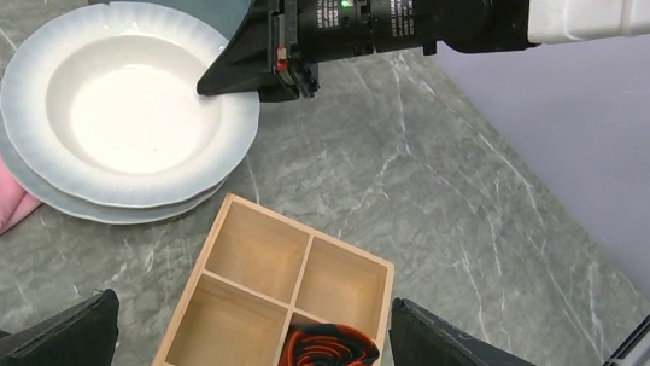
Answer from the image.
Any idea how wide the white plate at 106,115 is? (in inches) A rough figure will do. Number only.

8

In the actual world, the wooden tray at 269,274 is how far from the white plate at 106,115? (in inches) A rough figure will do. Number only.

8

